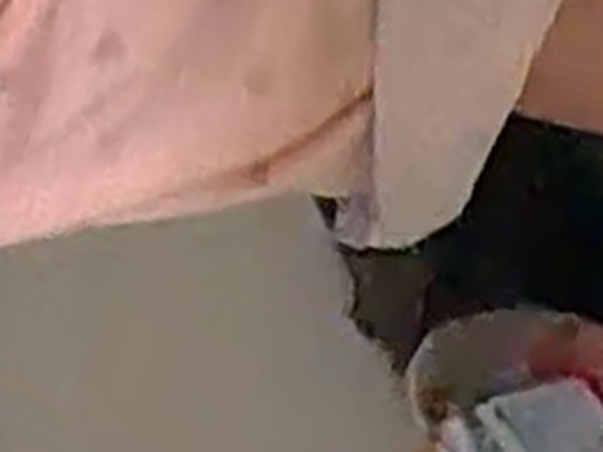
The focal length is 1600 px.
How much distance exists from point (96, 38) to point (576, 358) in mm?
1260

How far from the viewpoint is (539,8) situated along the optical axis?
1.014ft

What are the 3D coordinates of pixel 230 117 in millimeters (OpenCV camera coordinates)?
(-13, -21, 305)

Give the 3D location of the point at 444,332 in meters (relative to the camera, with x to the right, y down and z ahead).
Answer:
(0.134, 0.101, 1.548)

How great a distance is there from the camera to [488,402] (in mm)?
1455

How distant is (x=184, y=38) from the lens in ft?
0.953

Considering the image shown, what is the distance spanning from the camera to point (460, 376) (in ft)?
4.986

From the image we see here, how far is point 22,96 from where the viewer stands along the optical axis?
267 mm

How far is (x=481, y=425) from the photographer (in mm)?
1449

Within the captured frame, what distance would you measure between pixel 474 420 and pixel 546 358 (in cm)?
9.8

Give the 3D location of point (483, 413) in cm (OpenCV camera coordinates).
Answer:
(16.0, 16.6, 144.8)

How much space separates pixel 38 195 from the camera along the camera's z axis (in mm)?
304

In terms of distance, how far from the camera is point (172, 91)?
29.6cm

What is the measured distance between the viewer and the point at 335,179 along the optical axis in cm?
35.3
